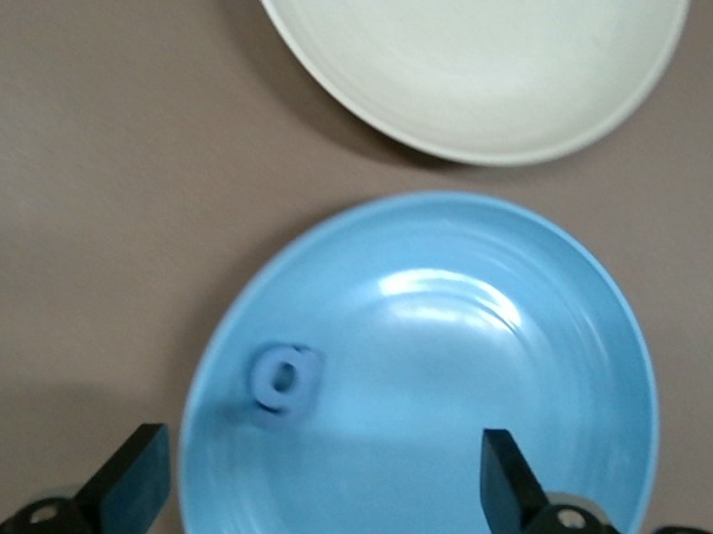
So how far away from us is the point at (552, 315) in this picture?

~9.2 inches

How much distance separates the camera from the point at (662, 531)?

~4.0 inches

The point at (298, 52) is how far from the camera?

~7.4 inches

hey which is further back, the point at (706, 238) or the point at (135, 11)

The point at (706, 238)

